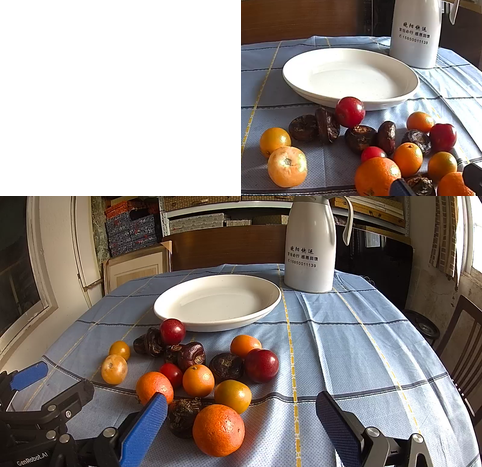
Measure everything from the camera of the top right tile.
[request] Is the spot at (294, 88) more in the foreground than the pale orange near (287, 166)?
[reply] no
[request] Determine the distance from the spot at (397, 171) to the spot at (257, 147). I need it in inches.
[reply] 6.8 inches
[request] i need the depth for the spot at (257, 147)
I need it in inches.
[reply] 9.0 inches
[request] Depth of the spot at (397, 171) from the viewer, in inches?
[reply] 7.5 inches
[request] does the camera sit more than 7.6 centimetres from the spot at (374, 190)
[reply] yes
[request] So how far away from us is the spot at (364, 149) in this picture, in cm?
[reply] 23.2 centimetres
